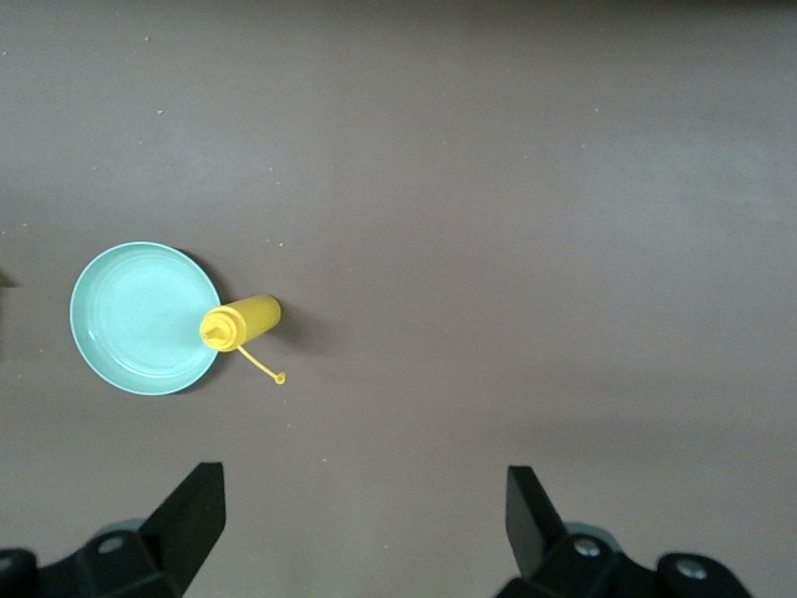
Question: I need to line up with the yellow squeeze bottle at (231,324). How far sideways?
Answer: The left-right offset of the yellow squeeze bottle at (231,324) with respect to the end effector is 6.2 in to the left.

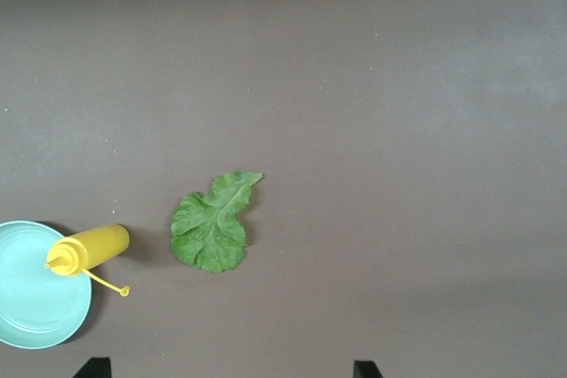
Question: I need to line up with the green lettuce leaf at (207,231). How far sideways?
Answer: The left-right offset of the green lettuce leaf at (207,231) with respect to the end effector is 2.6 in to the left.

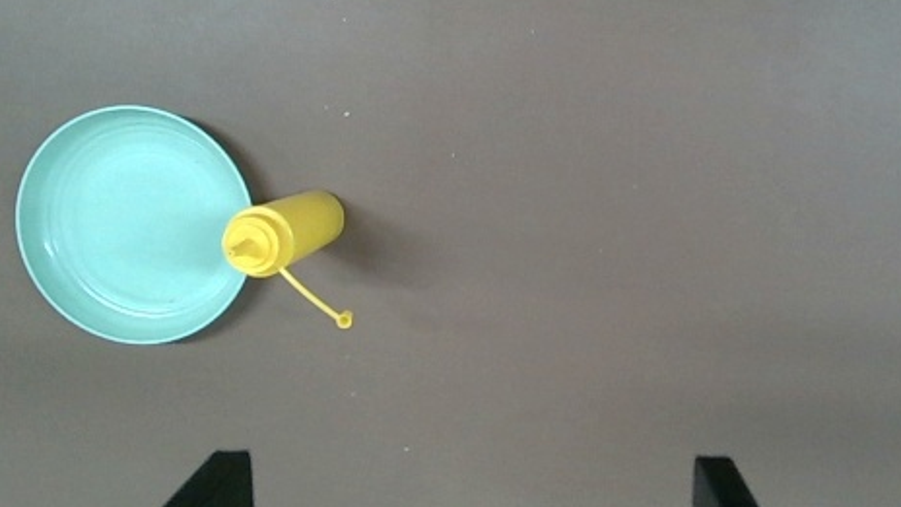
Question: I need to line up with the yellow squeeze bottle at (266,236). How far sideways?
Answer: The left-right offset of the yellow squeeze bottle at (266,236) with respect to the end effector is 6.1 in to the left.

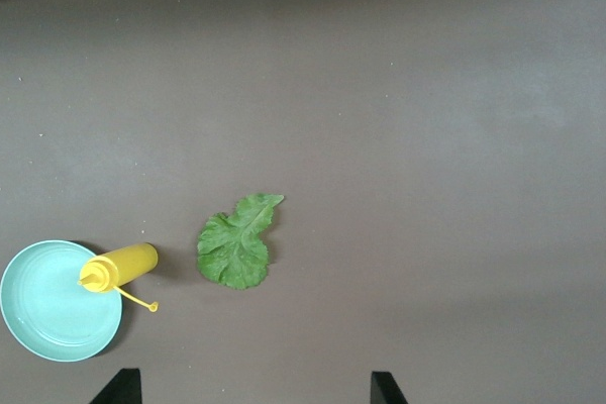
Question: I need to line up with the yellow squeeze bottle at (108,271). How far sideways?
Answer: The left-right offset of the yellow squeeze bottle at (108,271) with respect to the end effector is 7.9 in to the left.

